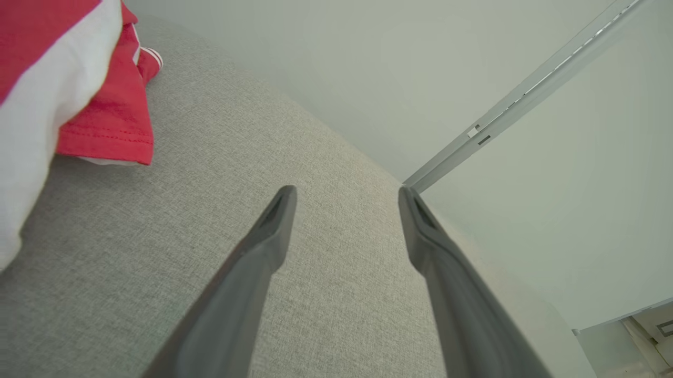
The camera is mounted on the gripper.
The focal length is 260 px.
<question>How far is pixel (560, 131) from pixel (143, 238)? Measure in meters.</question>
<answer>Approx. 0.871 meters</answer>
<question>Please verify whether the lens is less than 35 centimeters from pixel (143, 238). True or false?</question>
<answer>True</answer>
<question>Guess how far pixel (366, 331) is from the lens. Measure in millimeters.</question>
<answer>Approx. 206 millimeters</answer>
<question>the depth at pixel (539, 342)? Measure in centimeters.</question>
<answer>Approx. 38.5 centimeters</answer>
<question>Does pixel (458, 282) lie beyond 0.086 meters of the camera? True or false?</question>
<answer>False</answer>
